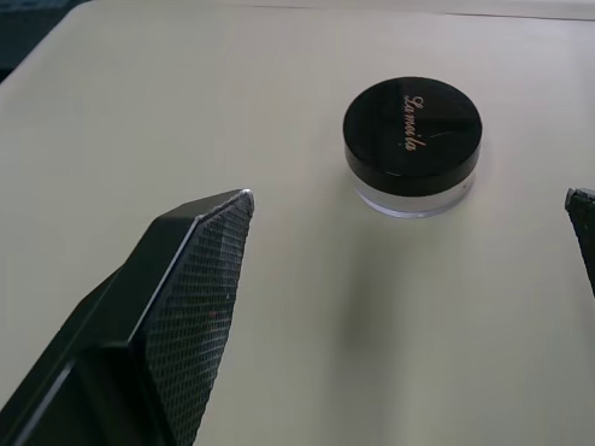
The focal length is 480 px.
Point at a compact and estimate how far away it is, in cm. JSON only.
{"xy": [412, 129], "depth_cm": 17.6}
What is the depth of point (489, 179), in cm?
19.1
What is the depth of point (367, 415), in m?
0.134
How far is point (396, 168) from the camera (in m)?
0.166
